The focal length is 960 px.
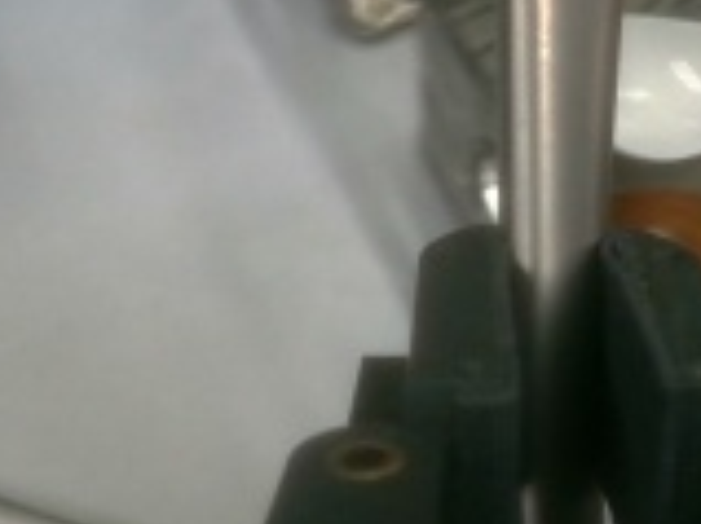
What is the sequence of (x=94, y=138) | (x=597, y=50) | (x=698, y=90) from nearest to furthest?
(x=597, y=50) → (x=698, y=90) → (x=94, y=138)

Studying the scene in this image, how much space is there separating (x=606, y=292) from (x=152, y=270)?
174 mm

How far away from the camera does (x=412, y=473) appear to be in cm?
6.4

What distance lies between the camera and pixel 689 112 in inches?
9.13

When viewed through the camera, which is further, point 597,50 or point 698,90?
point 698,90

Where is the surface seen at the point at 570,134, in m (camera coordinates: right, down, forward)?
(0.021, -0.012, 0.090)

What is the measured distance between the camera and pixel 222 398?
0.23 m

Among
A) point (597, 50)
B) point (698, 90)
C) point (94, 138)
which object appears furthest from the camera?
point (94, 138)

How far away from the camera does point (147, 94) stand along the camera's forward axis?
26.3 cm

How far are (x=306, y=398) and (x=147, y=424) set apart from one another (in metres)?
0.04

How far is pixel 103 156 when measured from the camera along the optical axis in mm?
258

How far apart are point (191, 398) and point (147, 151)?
67mm

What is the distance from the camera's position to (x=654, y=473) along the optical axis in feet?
0.23

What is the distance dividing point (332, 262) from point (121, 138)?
66mm

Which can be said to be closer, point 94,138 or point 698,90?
point 698,90

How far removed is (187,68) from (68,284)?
0.07m

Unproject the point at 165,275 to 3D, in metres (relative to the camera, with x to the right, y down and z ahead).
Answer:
(-0.045, 0.003, 0.246)

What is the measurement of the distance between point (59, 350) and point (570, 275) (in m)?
0.18

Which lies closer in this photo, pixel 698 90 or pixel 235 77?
pixel 698 90

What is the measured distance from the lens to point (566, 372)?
0.292 ft

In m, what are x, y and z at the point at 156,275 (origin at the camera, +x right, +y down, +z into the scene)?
(-0.047, 0.003, 0.246)

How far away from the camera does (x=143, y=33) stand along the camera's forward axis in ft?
0.88

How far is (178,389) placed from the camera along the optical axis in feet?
0.78
